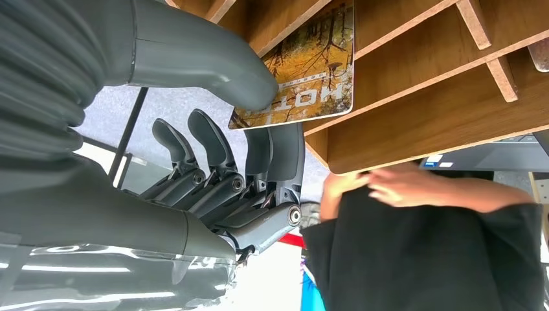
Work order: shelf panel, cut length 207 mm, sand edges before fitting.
Can you measure the spot at (421,98) to the point at (494,37)? Don't use digits.
four centimetres
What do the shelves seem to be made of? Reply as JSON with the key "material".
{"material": "wood"}
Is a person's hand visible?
Yes, on the right.
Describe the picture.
A grey robotic hand reaches toward a flat panel with an autumn-coloured picture beside wooden shelves, with a person in dark clothing nearby.
Check whether the spot at (421,98) lies at a greater depth than the point at (494,37).
yes
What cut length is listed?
207 mm
How far off is the point at (433,63) from whoever took this picture? Don't use digits.
ten centimetres
What's the depth of the point at (407,55) in this frame? Don't use digits.
eleven centimetres
